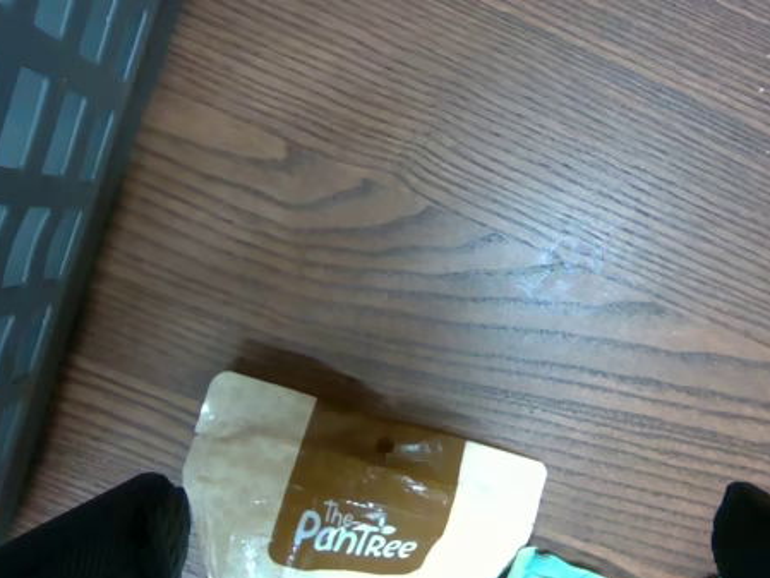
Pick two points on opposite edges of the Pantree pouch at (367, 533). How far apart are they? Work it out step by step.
Physical size: about 14.3 cm
Opposite edges: (184, 481), (500, 571)
Apparent size = sqrt((500 - 184)^2 + (571 - 481)^2) = 329 px
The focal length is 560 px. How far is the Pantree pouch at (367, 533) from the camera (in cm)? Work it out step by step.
Depth = focal length * physical size / apparent size = 560 * 14.3 / 329 = 24.3 cm
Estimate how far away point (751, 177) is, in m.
0.257
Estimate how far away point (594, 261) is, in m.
0.256
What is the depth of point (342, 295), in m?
0.251
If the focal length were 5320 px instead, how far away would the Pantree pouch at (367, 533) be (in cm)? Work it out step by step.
Depth = focal length * physical size / apparent size = 5320 * 14.3 / 329 = 231.2 cm
